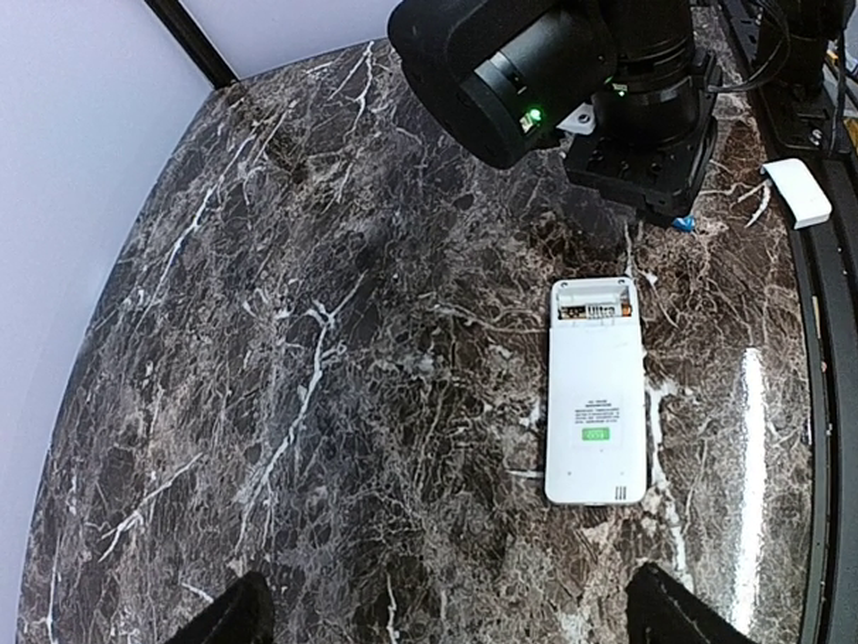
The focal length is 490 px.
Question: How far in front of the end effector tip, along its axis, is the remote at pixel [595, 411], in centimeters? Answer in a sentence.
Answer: In the gripper's forward direction, the gap from the tips to the remote at pixel [595, 411] measures 15.4 cm.

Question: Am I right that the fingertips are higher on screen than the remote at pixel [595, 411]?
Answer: No.

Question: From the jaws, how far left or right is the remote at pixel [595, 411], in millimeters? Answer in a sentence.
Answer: The lateral offset of the remote at pixel [595, 411] from the gripper fingertips is 80 mm to the right.

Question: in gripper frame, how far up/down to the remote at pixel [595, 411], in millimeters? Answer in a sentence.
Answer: The up/down move of the end effector in its own frame that lines it up with the remote at pixel [595, 411] is 51 mm down.

